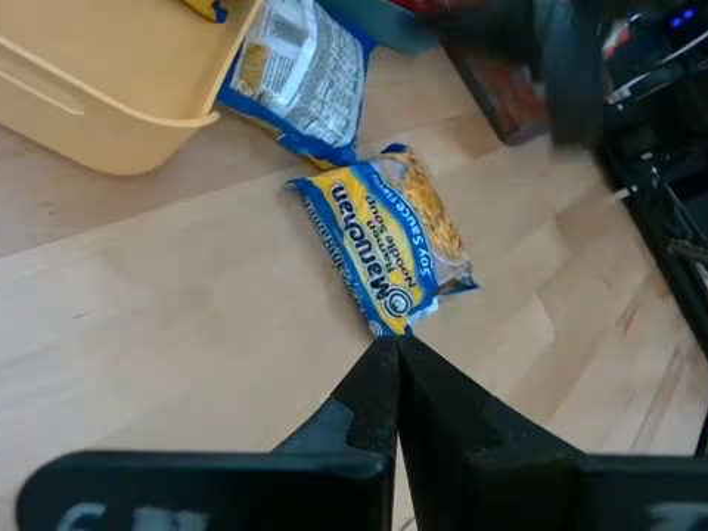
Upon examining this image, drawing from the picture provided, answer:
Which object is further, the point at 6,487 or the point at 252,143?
the point at 252,143

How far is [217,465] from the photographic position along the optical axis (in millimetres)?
35

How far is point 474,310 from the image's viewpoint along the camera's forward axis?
1.335 ft

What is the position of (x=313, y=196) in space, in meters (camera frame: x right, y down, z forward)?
(-0.027, -0.046, 0.320)

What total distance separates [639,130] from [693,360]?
323 mm

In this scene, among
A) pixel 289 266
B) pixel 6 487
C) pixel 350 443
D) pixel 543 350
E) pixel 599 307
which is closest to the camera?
pixel 350 443

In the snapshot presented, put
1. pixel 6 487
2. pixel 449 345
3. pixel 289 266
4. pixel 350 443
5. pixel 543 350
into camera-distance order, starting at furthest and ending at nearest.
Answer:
pixel 543 350 → pixel 449 345 → pixel 289 266 → pixel 6 487 → pixel 350 443

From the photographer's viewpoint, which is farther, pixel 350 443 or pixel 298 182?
pixel 298 182

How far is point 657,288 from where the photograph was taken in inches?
25.65

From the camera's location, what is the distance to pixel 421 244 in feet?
1.135

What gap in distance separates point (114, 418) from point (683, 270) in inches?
28.86

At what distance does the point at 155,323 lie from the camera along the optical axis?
0.250m

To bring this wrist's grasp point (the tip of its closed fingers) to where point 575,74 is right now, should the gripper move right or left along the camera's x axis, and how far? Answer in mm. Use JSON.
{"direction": "right", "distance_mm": 78}

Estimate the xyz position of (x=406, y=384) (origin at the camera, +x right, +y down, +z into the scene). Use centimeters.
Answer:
(0.9, 2.1, 8.6)

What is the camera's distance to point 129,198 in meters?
0.261

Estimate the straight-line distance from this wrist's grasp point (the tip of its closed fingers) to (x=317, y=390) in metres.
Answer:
0.197

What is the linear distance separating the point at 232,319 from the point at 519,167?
386 millimetres

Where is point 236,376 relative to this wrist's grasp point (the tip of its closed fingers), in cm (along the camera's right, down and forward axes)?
(-7.5, 4.2, 15.7)

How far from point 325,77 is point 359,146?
6.7cm

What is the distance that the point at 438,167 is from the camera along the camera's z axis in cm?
44.1

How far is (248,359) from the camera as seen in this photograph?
10.79 inches

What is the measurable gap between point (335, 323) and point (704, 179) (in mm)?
1039

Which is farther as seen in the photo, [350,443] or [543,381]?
[543,381]

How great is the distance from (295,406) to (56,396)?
0.409ft

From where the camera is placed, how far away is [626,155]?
661 mm

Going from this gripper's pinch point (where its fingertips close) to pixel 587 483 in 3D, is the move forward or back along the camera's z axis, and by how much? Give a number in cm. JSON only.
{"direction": "back", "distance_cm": 7.4}

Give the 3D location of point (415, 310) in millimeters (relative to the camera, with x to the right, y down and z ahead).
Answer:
(42, 31, 328)
